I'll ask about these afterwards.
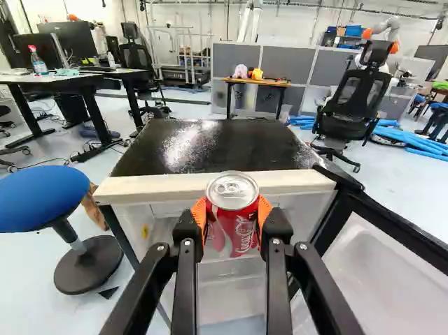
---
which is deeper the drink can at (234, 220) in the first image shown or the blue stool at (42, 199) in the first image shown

The blue stool

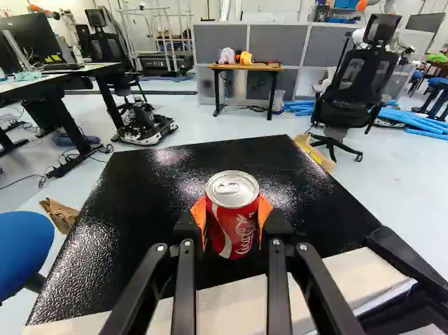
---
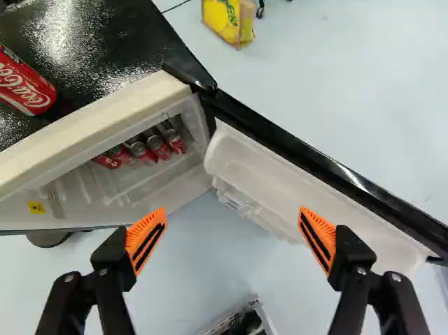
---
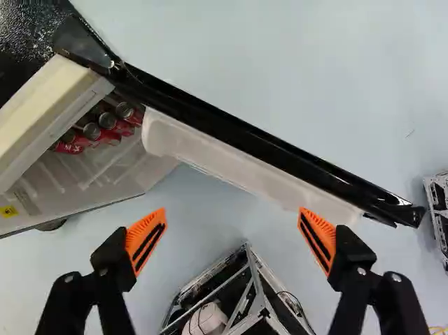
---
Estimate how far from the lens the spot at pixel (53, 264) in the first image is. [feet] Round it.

About 3 ft

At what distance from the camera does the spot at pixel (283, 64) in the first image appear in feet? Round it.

About 9 ft

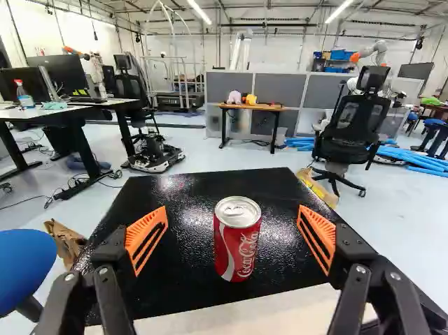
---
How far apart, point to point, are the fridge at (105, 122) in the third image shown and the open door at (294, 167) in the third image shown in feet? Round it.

About 1 ft

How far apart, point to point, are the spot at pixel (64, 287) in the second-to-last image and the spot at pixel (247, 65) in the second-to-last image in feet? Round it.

About 4 ft

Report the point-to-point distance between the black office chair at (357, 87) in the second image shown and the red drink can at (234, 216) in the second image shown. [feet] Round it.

About 6 ft

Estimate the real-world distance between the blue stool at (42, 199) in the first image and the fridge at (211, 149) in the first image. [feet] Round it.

About 2 ft

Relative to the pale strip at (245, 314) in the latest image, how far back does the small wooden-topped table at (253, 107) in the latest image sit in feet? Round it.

About 7 ft

